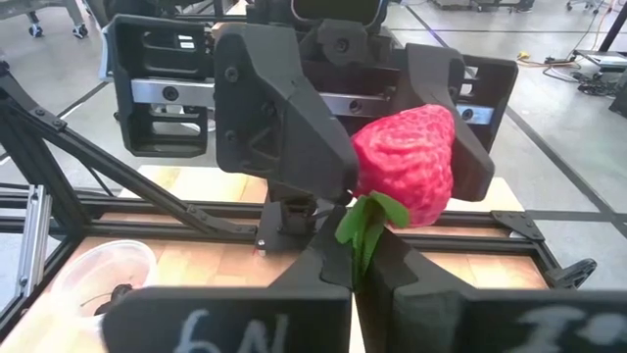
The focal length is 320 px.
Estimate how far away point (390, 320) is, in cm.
6.0
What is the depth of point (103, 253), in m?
0.389
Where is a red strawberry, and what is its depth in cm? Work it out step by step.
Pixel: (404, 142)
Edges: (360, 165), (450, 165)
Span in pixels = 450 - 360 = 90 px
Physical span ≈ 2.5 cm
Depth = focal length · physical span / span in pixels = 320 · 2.5 / 90 = 8.9 cm
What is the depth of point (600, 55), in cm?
299.1
